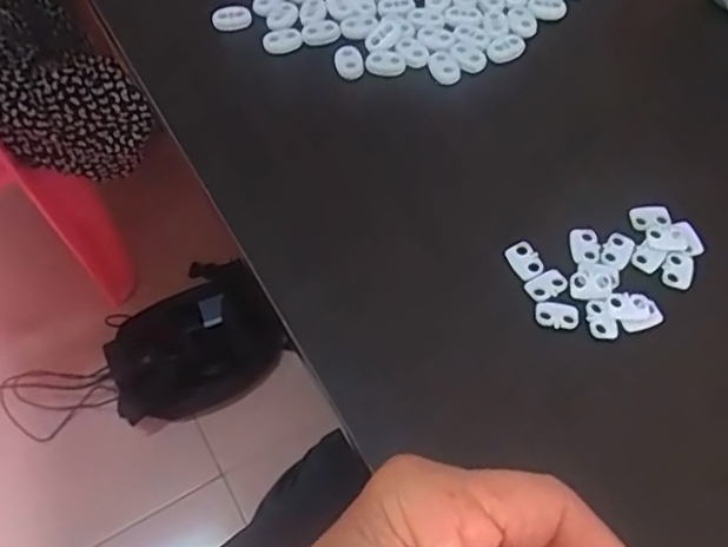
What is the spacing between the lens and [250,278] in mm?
1167

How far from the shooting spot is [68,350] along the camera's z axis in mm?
1171

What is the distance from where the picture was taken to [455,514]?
0.615 feet

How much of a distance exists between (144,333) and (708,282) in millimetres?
944

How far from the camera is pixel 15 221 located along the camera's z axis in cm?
100.0

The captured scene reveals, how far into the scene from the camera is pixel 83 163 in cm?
96.3

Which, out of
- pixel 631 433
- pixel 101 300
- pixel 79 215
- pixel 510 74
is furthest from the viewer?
pixel 101 300

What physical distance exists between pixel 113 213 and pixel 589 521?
38.51 inches

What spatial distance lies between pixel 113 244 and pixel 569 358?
922 millimetres

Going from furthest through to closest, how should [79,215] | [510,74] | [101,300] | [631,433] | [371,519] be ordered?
[101,300] → [79,215] → [510,74] → [631,433] → [371,519]

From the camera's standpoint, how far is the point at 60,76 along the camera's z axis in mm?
895

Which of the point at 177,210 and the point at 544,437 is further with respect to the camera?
the point at 177,210

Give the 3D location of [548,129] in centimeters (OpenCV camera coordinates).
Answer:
(9.9, -7.7, 37.7)

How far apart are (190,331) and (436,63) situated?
0.800m

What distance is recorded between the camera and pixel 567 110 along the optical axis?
0.380 m

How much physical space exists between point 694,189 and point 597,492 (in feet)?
0.516

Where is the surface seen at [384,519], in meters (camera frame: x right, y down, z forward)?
(0.006, 0.066, 0.187)

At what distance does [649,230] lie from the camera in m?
0.335

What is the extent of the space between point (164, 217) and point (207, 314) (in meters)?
0.165

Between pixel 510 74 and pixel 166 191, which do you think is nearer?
pixel 510 74

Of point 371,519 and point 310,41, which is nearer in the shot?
point 371,519

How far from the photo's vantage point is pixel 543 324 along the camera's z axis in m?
0.312

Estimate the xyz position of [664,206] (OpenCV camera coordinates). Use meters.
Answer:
(0.146, -0.032, 0.341)
